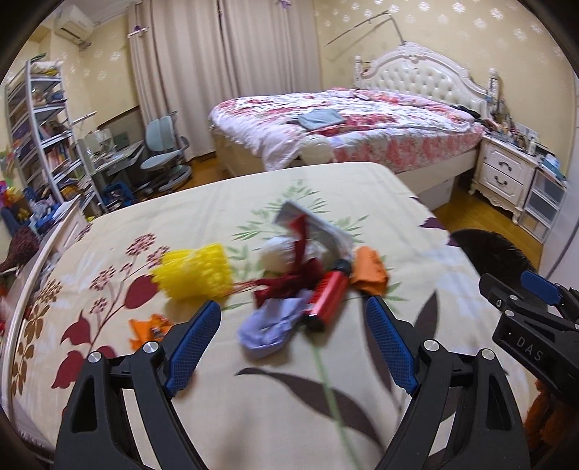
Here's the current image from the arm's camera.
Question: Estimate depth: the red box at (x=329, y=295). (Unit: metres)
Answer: 0.172 m

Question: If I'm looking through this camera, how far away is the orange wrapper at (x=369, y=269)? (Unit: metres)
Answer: 0.194 m

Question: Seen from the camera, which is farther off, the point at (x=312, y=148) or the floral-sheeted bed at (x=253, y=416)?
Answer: the point at (x=312, y=148)

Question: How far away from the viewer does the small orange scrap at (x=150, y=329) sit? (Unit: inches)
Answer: 5.7 in

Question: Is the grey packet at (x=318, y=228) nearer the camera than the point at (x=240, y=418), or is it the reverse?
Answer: the point at (x=240, y=418)

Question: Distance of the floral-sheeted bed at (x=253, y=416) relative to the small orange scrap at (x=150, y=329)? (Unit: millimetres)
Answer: 105 mm

